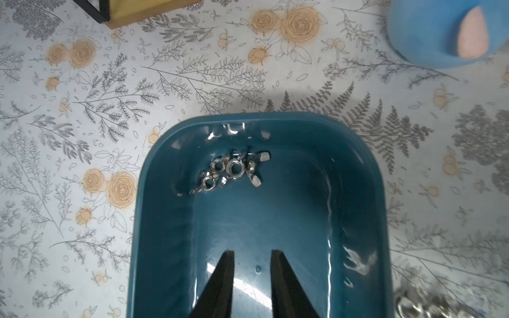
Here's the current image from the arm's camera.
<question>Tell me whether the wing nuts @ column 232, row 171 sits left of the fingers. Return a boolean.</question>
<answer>True</answer>
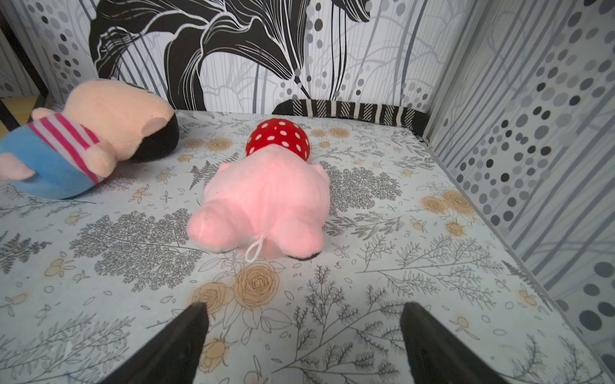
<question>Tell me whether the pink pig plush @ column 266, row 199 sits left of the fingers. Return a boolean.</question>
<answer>True</answer>
